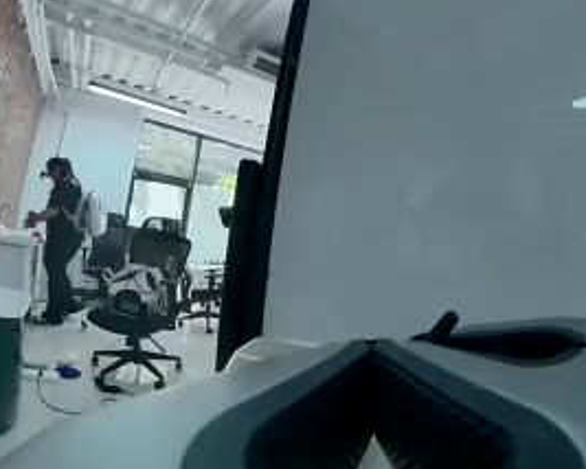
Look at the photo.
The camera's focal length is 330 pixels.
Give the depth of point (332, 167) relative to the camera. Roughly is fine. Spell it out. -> Thirty-one centimetres
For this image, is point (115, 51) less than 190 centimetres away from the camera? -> No
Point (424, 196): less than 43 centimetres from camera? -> Yes
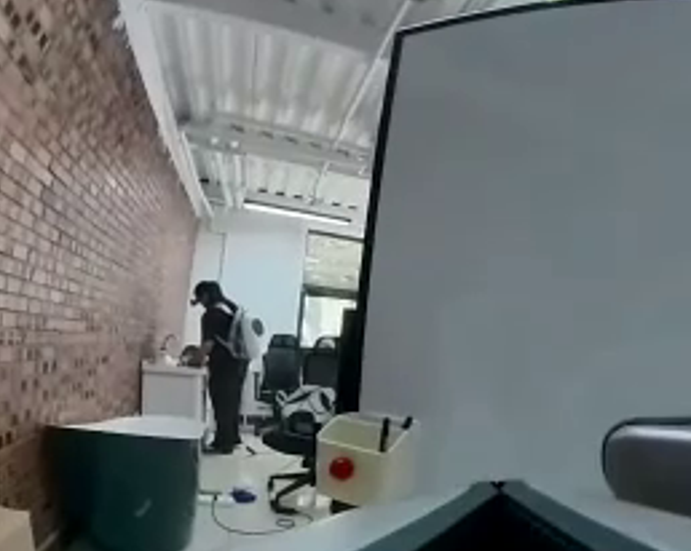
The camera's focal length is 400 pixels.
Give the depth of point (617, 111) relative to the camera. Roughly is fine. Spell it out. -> Fifty centimetres
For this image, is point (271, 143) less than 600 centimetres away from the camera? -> Yes
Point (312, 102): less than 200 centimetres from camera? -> No
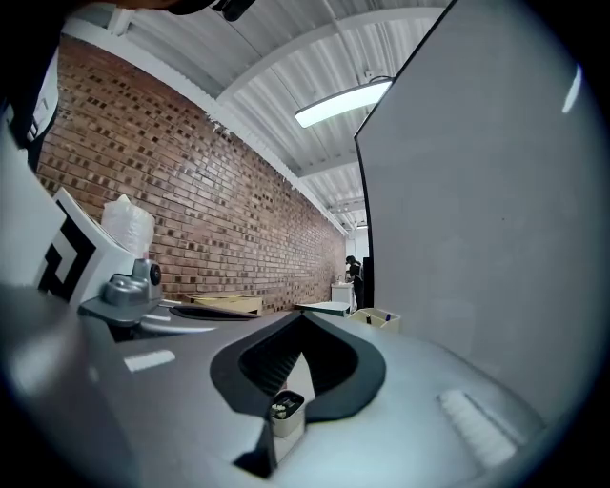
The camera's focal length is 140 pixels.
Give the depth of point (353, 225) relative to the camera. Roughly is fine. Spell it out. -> Four hundred fifty-eight centimetres
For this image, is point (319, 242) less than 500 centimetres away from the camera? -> Yes
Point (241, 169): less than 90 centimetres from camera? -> No
